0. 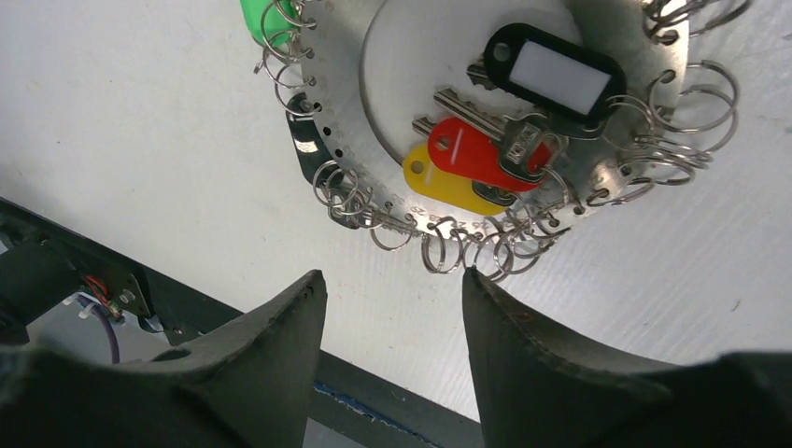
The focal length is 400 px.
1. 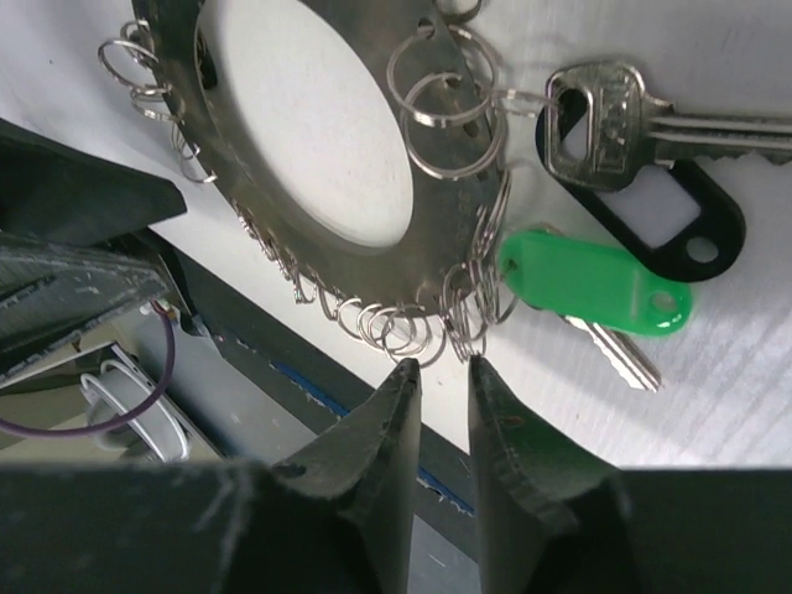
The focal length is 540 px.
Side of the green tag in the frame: right.
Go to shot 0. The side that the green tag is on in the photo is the left.
